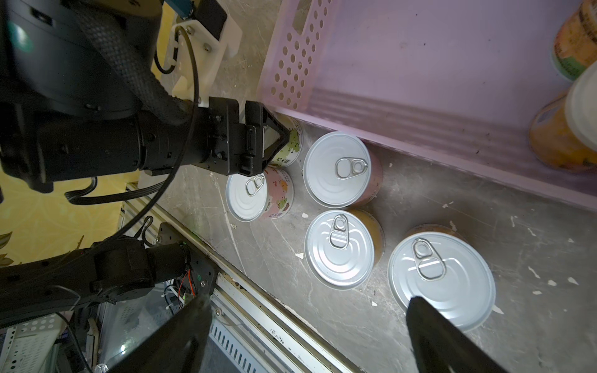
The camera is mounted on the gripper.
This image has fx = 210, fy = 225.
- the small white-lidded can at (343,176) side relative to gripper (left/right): right
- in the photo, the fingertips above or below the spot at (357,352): above
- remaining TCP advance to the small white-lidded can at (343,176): 5.4 inches
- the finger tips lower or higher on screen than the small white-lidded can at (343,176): lower
